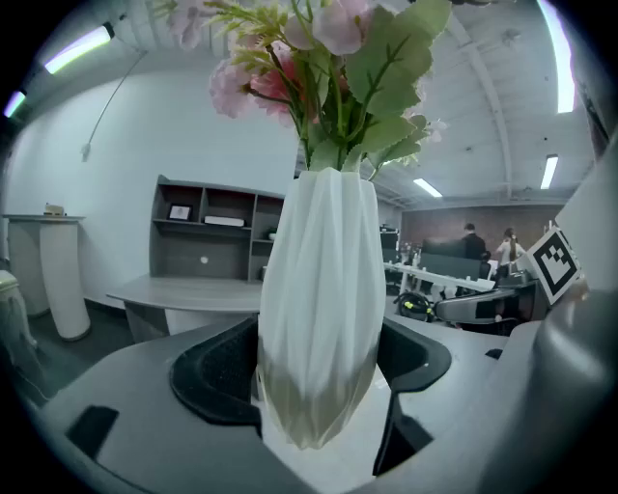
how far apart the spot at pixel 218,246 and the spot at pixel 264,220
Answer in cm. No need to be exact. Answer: About 36 cm.
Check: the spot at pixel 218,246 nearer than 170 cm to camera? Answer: Yes.
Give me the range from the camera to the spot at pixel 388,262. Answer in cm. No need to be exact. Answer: About 247 cm.
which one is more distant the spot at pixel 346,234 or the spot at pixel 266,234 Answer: The spot at pixel 266,234.
